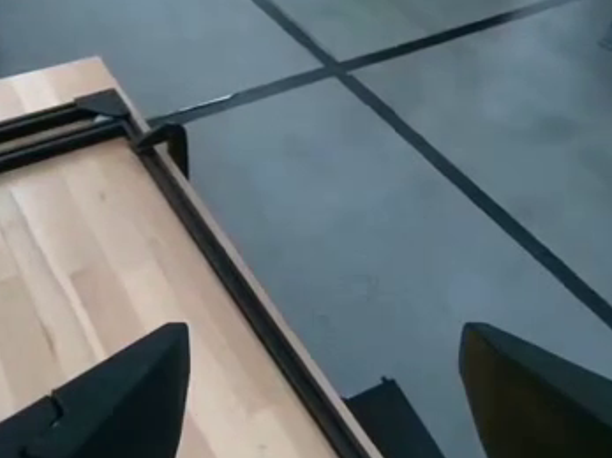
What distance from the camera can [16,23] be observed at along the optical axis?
2.377m

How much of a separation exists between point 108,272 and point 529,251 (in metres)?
1.615

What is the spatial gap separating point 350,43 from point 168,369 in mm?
2684

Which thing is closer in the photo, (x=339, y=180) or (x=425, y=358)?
(x=425, y=358)

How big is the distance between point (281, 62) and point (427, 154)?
2.479 ft

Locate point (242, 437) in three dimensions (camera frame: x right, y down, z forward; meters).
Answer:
(-0.061, 0.200, 0.539)

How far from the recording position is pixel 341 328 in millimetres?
1626

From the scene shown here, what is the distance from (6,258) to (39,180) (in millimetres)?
126

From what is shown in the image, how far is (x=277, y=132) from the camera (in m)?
2.152

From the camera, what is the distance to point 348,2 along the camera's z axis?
285.9 centimetres

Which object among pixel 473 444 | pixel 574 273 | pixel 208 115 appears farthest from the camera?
pixel 208 115

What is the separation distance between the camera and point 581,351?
1690mm

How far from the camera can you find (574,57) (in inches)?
110.51

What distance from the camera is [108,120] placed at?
77.5 cm

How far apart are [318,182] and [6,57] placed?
4.436ft

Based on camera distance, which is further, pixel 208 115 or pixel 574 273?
pixel 208 115

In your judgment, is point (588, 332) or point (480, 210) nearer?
point (588, 332)

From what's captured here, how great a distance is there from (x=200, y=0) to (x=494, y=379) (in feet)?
9.394

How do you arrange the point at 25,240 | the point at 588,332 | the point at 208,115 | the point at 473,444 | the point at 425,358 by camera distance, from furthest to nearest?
the point at 208,115 > the point at 588,332 > the point at 425,358 > the point at 473,444 > the point at 25,240

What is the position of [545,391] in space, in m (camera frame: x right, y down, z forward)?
(0.033, 0.023, 0.080)

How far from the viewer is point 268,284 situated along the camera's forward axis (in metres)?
1.692

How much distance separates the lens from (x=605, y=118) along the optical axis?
8.194 ft

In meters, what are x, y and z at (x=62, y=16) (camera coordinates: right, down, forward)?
(-1.058, -0.922, 2.461)
